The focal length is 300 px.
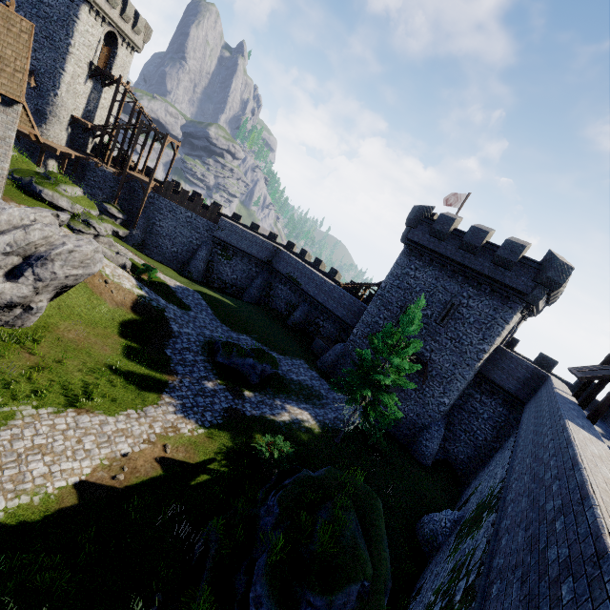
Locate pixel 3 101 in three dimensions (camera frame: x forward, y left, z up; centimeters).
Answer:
(1326, 1311, 885)

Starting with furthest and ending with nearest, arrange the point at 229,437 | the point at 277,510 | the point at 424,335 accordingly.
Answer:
the point at 424,335
the point at 229,437
the point at 277,510

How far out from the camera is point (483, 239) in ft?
71.5

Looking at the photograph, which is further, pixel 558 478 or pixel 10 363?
pixel 10 363

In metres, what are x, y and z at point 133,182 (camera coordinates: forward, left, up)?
(37.66, 21.12, 15.12)

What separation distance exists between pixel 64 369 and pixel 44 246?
5699 mm

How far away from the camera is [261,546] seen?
1016 cm

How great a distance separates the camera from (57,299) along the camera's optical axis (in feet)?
54.4

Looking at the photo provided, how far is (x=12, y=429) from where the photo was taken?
11086 millimetres

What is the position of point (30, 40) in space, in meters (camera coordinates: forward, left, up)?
(13.69, 12.30, 11.87)

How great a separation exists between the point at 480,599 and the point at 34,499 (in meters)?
12.4

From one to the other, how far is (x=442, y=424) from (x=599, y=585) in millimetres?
23638

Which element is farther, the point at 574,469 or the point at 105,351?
the point at 105,351

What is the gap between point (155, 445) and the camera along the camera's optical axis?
13492mm

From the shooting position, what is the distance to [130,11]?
3391 centimetres

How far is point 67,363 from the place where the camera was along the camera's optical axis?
577 inches

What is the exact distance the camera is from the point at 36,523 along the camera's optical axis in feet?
30.3

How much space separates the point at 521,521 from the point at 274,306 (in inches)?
1388

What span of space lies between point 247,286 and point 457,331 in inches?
1079

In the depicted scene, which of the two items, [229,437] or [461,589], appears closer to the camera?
[461,589]

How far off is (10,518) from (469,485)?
86.2 ft

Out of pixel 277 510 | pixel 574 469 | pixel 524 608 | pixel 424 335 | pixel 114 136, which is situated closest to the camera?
pixel 524 608

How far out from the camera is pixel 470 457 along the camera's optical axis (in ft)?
79.7
